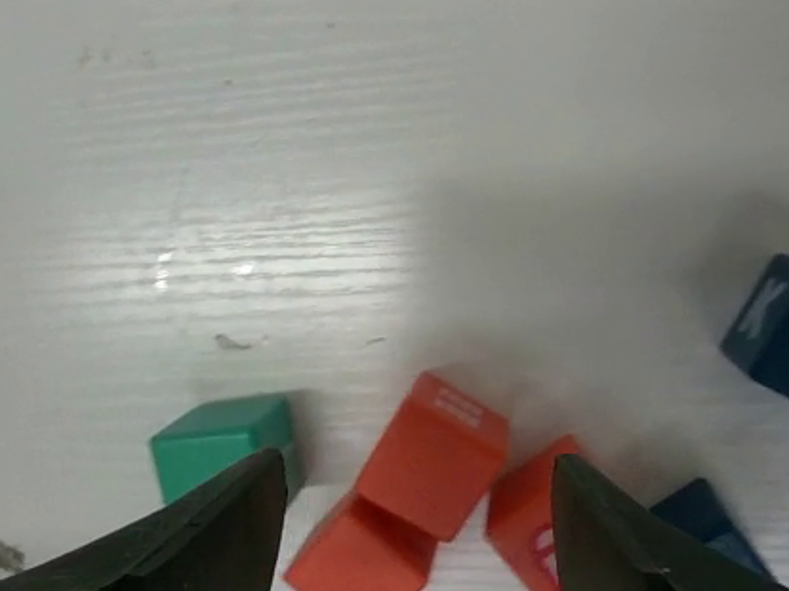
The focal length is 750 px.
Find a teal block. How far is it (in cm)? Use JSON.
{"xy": [218, 445], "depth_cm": 19.3}
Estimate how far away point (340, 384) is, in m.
0.217
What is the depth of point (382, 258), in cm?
20.6
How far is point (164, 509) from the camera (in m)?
0.107
